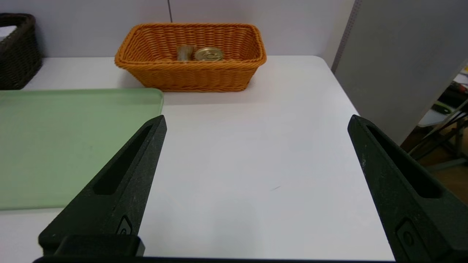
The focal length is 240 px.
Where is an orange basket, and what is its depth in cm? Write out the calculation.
Pixel: (190, 72)
Endpoints: (115, 55), (266, 57)
Size in pixels = √((266 - 115)² + (57 - 55)²) = 151 px
True size ≈ 29.0 cm
Distance from the camera = focal length · true size / size in pixels = 240 · 29.0 / 151 = 46.1 cm
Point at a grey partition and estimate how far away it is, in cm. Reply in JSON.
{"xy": [395, 54], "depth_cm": 76.5}
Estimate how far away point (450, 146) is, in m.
1.451
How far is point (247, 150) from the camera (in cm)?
40.6
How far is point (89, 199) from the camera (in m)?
0.070
